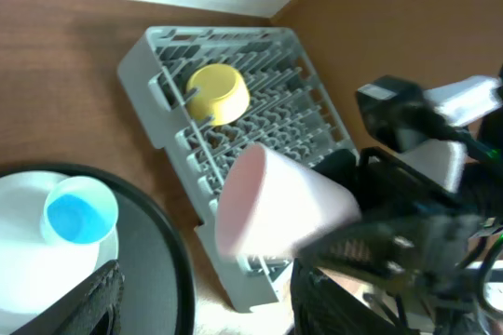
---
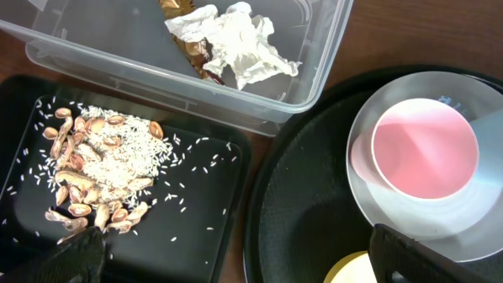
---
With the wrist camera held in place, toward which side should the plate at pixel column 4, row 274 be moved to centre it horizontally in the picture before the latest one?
right
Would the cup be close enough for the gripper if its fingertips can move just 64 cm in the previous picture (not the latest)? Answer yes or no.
Yes.
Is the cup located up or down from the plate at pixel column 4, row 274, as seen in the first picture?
up
